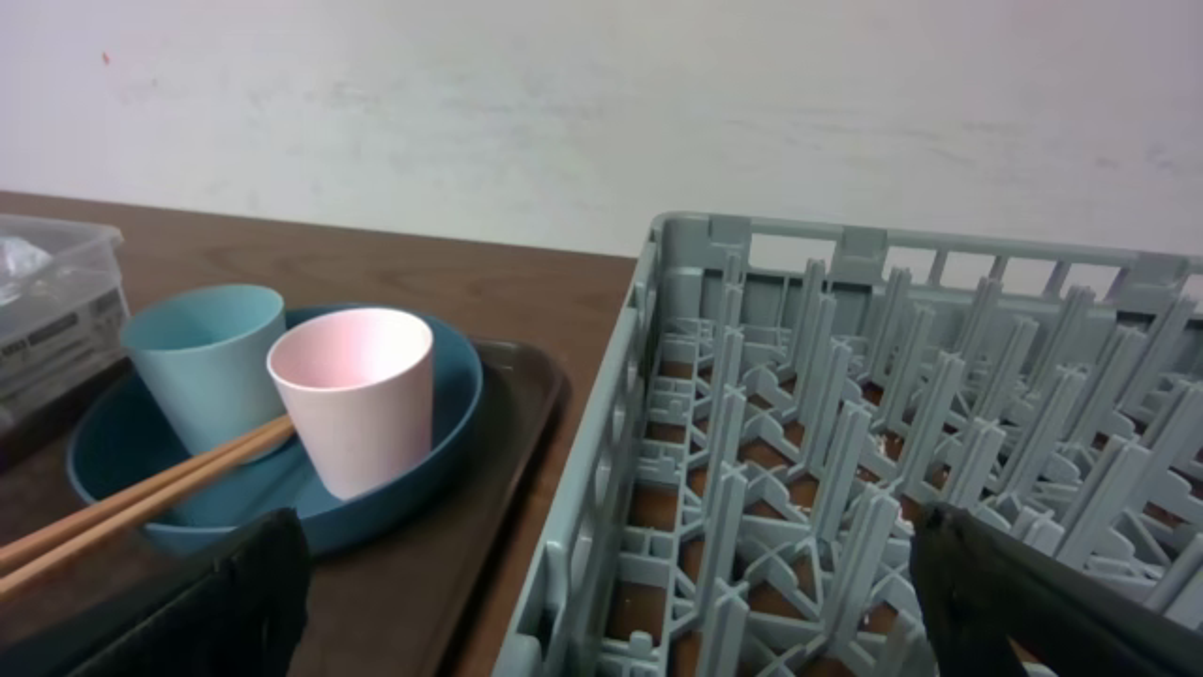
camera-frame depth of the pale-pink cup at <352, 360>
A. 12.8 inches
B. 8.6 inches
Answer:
A
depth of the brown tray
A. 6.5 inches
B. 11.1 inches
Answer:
B
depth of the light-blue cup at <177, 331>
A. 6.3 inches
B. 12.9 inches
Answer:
B
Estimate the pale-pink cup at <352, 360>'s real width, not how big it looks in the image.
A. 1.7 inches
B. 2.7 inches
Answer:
B
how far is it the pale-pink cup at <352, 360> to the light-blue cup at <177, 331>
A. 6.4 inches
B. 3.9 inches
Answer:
B
